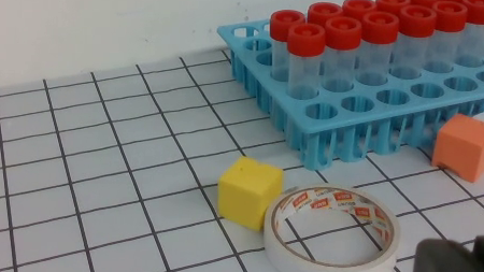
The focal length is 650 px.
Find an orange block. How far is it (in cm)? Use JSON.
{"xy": [467, 140], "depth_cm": 50.6}
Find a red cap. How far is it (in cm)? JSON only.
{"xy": [379, 26], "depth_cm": 51.8}
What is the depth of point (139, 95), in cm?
63.7
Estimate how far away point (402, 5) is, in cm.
54.8
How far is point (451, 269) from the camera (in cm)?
9.8
